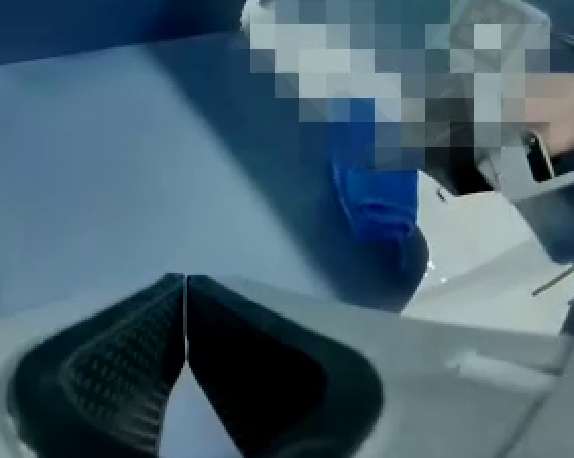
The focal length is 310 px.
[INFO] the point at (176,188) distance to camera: 23.6 cm.
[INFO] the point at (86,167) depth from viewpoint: 20.2 cm.
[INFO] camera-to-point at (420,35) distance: 31.0 cm.
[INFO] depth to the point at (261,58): 35.4 cm.
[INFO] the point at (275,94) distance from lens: 33.6 cm.
